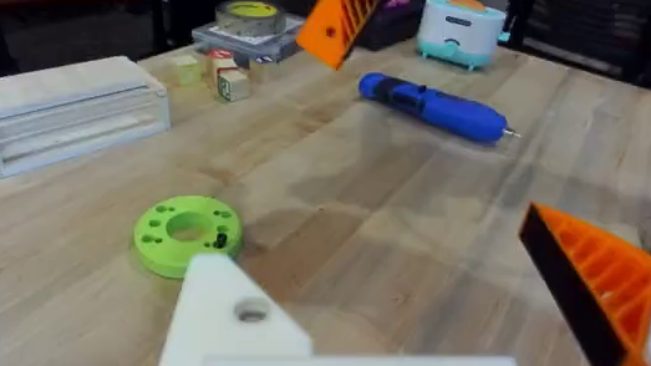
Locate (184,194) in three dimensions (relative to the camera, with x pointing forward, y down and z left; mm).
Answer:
(444, 12, 139)

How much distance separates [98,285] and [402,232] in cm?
26.8

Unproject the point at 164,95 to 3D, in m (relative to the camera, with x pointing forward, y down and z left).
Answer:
(0.512, -0.099, 0.182)

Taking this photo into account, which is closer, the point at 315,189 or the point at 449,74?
the point at 315,189

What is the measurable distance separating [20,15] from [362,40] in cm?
332.7

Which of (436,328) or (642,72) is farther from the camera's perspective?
(642,72)

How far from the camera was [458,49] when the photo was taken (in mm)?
783

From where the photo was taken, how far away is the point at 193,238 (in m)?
0.39

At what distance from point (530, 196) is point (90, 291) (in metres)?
0.45

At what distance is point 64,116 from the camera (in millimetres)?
469

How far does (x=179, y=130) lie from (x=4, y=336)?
0.971ft

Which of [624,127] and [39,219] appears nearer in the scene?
[39,219]

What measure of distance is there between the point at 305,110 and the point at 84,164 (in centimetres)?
28.1

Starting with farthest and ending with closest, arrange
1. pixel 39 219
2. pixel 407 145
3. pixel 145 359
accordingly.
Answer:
1. pixel 407 145
2. pixel 39 219
3. pixel 145 359

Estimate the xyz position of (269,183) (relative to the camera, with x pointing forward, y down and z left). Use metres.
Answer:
(0.475, 0.001, 0.059)

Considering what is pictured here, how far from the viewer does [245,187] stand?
0.46 metres

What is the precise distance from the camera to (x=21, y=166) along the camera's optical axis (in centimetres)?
44.1

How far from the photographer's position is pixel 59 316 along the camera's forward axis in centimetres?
31.8

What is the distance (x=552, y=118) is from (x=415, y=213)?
13.61 inches

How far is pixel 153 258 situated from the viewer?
13.80 inches

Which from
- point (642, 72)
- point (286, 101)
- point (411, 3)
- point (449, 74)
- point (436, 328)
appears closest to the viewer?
point (436, 328)

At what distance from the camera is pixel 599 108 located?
72.4 centimetres

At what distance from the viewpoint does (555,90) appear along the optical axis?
0.77m
